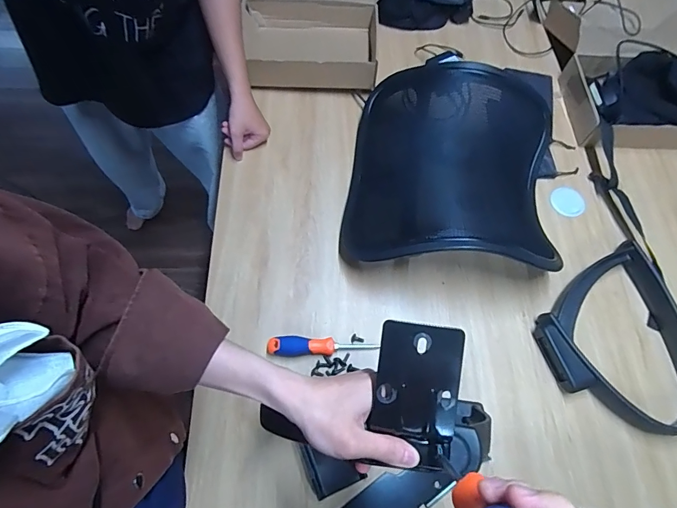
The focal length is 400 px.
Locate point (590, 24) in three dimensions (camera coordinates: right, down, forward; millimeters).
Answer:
(681, -623, 1071)

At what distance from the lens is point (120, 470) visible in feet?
1.279

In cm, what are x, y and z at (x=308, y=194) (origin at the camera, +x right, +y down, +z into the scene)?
(-6.0, -11.8, 79.1)

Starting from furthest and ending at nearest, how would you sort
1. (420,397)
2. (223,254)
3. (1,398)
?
1. (223,254)
2. (420,397)
3. (1,398)

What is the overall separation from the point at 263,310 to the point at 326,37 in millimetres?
730

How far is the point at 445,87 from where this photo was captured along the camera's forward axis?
0.815 metres

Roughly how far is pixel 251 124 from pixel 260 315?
1.278 ft

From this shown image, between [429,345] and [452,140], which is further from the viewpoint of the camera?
[452,140]

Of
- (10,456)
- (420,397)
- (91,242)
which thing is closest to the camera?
(10,456)

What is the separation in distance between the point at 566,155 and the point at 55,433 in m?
0.969

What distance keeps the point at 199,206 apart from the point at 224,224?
3.733 feet

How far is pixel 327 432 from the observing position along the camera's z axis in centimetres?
33.5

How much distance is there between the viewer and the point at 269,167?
818mm

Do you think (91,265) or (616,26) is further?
(616,26)

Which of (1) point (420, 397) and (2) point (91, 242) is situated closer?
(1) point (420, 397)

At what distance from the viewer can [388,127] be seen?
2.785ft

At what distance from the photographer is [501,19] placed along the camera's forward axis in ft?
3.443

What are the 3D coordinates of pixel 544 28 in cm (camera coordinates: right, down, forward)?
(54.9, -60.1, 105.5)

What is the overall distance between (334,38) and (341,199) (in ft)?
1.614

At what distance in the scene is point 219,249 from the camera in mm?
752

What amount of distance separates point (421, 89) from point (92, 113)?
2.345 ft

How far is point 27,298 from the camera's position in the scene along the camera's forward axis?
0.272 meters

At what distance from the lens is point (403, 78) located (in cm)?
82.9
